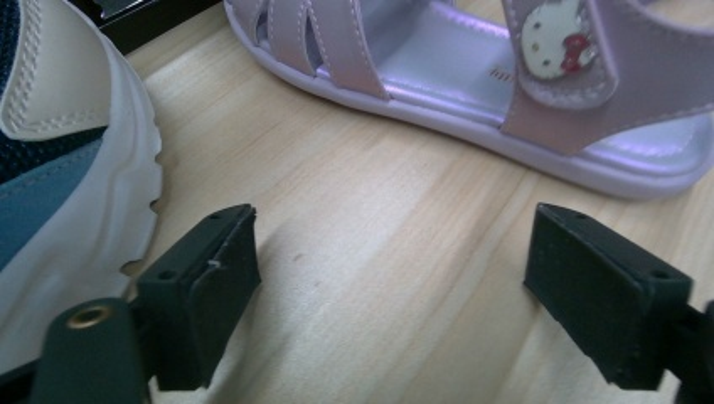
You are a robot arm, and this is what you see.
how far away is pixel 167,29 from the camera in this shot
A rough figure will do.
15 centimeters.
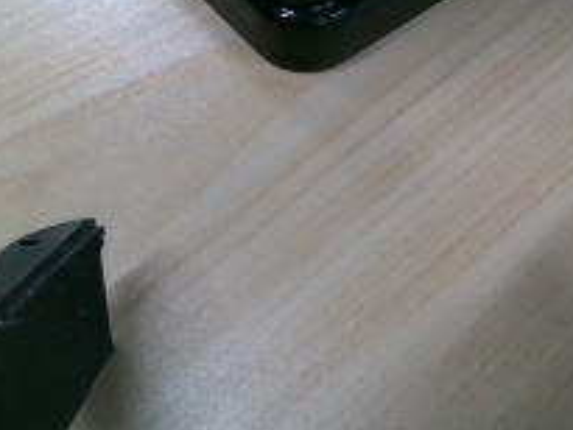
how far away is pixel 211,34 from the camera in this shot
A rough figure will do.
13 centimeters.
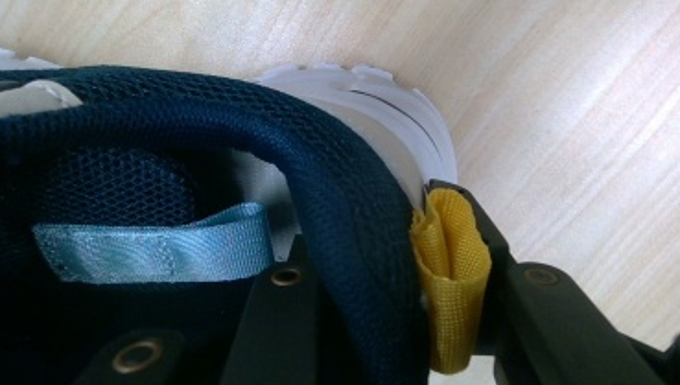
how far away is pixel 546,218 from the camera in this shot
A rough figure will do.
17 centimeters.
